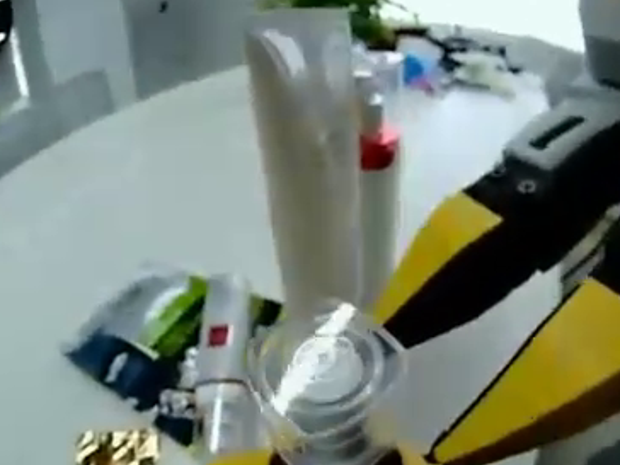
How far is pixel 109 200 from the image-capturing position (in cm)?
43.3

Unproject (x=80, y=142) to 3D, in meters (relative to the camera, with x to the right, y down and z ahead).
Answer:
(-0.562, -0.247, 0.750)

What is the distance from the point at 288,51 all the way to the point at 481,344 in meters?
0.206

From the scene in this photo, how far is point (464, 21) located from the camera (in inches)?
68.65

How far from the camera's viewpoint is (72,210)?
1.412 feet

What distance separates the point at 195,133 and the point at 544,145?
1.993ft

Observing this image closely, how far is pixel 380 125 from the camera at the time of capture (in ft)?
0.499

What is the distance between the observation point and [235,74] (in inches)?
46.06

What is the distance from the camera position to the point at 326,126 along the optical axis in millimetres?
108

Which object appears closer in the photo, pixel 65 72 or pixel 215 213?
pixel 215 213

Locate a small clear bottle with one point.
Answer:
[327,402]

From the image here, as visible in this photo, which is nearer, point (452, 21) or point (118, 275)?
point (118, 275)

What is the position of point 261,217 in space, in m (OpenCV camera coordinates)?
(-0.047, -0.015, 0.352)

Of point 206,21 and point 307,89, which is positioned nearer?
point 307,89

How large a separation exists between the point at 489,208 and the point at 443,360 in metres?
0.149

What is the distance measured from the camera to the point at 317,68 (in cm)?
9.9

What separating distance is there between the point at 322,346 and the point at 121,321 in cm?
23.2

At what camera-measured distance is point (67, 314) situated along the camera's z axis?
10.30 inches
